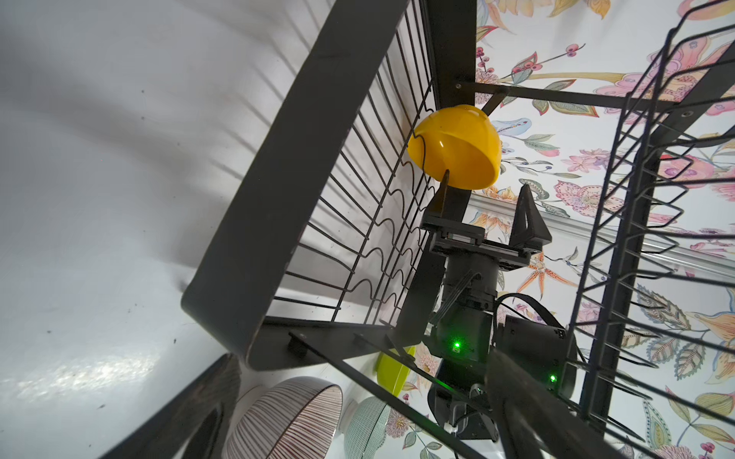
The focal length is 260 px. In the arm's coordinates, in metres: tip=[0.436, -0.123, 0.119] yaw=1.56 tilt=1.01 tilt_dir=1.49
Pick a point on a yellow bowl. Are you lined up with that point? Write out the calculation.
Yellow bowl: pixel (458, 136)
Where the gripper would land if lowered straight down: (194, 265)
Offset right in the image ~ 0.218 m
Offset up in the image ~ 0.034 m
Image right, in the arm's axes = (cos(yaw), sin(yaw)) = (cos(1.56), sin(1.56)) = (0.011, 1.000)
Image up, in the arm's axes = (-sin(yaw), cos(yaw)) = (-1.000, 0.011)
Move = offset right * image right + offset up * image up = 0.218 * (0.011, 1.000) + 0.034 * (-1.000, 0.011) = (-0.032, 0.218) m
Goal = tip + move = (0.436, -0.123) + (-0.032, 0.218) = (0.404, 0.095) m
Distance to move = sqrt((-0.032)**2 + 0.218**2) = 0.220 m
Lined up (within 0.02 m)? 0.220 >= 0.02, so no
